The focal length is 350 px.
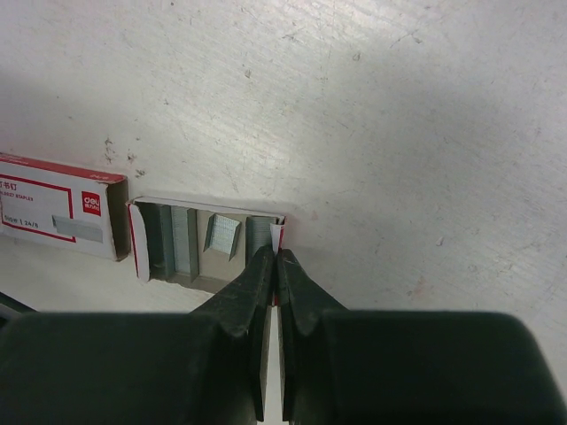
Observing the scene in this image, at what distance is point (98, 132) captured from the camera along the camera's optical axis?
0.493 feet

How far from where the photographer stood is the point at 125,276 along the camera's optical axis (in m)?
0.177

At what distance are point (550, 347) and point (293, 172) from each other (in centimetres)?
13.0

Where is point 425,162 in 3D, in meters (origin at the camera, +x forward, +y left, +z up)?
(0.128, -0.053, 0.018)

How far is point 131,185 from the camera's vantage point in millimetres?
157

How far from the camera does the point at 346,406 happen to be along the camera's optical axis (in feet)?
0.097

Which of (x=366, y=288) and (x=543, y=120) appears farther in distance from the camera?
(x=366, y=288)

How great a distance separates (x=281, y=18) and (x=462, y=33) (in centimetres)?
6.0

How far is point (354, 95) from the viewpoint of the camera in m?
0.124

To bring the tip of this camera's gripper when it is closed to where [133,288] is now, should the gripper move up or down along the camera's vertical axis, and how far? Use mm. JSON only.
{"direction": "down", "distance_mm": 21}

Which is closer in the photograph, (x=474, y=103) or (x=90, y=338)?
(x=90, y=338)

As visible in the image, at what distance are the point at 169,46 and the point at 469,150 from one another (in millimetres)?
117

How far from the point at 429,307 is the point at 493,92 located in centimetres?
8.8

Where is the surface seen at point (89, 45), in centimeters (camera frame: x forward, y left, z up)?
(13.7, 7.7, 6.6)

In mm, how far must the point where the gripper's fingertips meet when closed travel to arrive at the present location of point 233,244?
19

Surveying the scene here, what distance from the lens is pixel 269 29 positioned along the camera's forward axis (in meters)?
0.122

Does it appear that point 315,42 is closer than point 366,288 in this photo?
Yes

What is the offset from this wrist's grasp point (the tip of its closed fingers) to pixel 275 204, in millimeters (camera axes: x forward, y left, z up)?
(-3, 0, 21)

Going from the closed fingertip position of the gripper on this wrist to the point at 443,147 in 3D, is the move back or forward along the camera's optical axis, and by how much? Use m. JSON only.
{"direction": "back", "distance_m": 0.025}

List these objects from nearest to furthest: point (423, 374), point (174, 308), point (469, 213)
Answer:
1. point (423, 374)
2. point (469, 213)
3. point (174, 308)

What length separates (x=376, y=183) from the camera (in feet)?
0.441

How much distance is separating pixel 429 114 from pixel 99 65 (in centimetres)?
12.9

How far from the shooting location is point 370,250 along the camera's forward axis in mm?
145

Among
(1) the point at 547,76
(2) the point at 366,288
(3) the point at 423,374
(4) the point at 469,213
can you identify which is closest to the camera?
(3) the point at 423,374

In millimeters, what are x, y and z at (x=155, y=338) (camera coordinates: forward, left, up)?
(32, 12, -12)

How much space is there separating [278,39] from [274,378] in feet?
0.526

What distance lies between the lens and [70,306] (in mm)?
194
